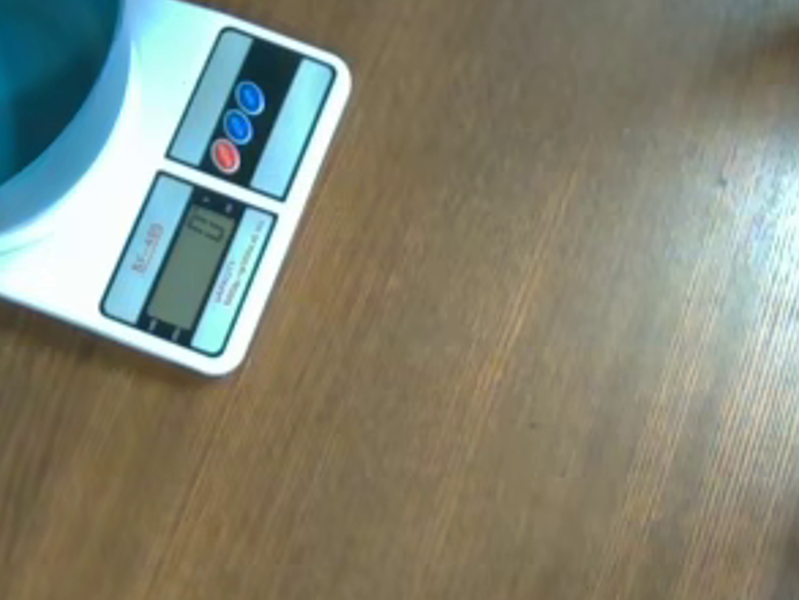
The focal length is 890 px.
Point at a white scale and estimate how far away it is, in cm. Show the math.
Position in the image: (148, 260)
Edges: (63, 316), (184, 3)
Span in the image = sqrt((184 - 63)^2 + (316 - 3)^2) = 336 px
Physical span: about 15.1 cm
Depth = focal length * physical span / span in the image = 890 * 15.1 / 336 = 40.0 cm
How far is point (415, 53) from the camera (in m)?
0.410
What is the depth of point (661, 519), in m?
0.358
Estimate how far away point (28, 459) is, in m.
0.381
